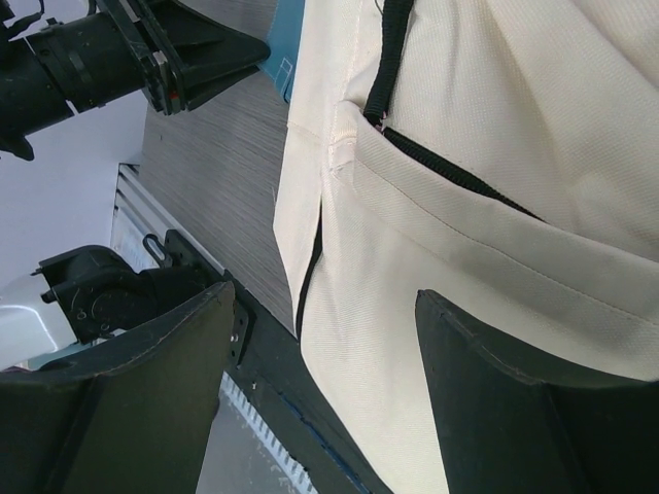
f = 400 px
> What's the range from the camera to pixel (373, 159) (millimeters)?
approximately 152 mm
> Distance from pixel (449, 16) to pixel (253, 437) (millimeters)?
approximately 406 mm
> Find the depth of pixel (91, 397). [millimeters]
approximately 62 mm
> I'm wondering how far pixel (467, 471) is from pixel (544, 463). [millimeters]
approximately 35 mm
